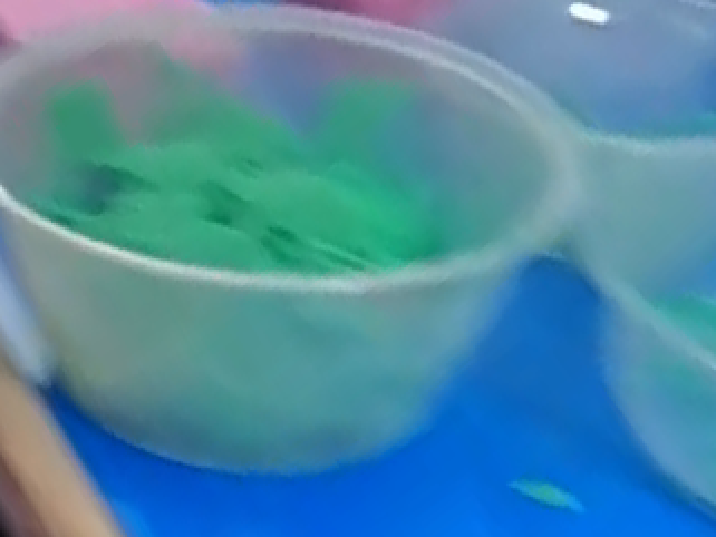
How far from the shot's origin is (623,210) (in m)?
0.42

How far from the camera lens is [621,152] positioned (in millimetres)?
419

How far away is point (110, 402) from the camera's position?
0.40 m

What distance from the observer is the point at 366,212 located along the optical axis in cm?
42.3

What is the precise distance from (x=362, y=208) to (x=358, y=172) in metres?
0.02

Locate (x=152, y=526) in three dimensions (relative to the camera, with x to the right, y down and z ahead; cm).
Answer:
(-5.8, 7.3, 41.0)

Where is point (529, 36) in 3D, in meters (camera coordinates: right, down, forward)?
(0.061, -0.084, 0.538)

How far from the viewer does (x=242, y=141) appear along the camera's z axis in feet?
1.45

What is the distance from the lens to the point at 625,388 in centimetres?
41.7

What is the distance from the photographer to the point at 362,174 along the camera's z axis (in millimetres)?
436

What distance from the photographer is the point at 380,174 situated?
43.4 centimetres

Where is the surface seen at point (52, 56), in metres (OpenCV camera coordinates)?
(-0.092, -0.064, 0.428)

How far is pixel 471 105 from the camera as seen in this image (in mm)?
424
